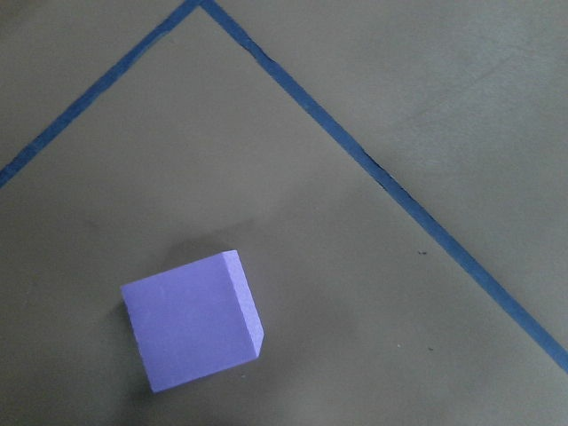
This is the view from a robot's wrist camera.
Say the depth of the spot at [493, 367]. Reply in plain English.
Answer: Its depth is about 276 mm.
what is distance of the spot at [98, 298] to the camera
Reply in plain English.
Answer: The spot at [98, 298] sits about 282 mm away.
how far away is the spot at [295, 398] from the camera in this shot
Reply in plain English.
Answer: The depth is 276 mm.
I want to know how far the spot at [174, 256] is from the camera. Reply in plain English.
Answer: 284 mm or so.
Does the spot at [62, 32] fall at a range of less than 730 mm from the camera?
Answer: Yes
I need to know if the spot at [256, 361] is closer than 200 mm to the camera.
Answer: No
What is the true 3D distance from the spot at [62, 32] to the spot at [295, 398]? Reply in plain English.
Answer: Just about 307 mm.
depth from camera for the spot at [554, 238]
Reply in plain English.
Answer: 281 mm or so.
